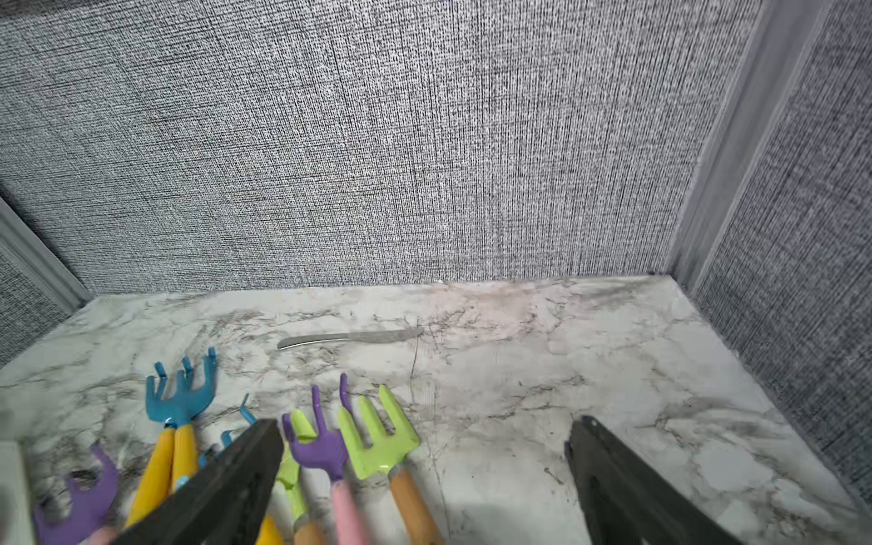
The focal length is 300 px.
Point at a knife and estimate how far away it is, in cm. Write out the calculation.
Pixel: (377, 337)
Endpoints: (278, 343), (421, 333)
Size in pixels = √((421 − 278)² + (343 − 333)²) = 143 px
Actual size ≈ 22.7 cm
Distance = focal length × actual size / size in pixels = 300 × 22.7 / 143 = 47.6 cm
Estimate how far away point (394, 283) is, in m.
0.575
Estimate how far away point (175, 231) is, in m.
0.580
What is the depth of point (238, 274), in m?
0.609
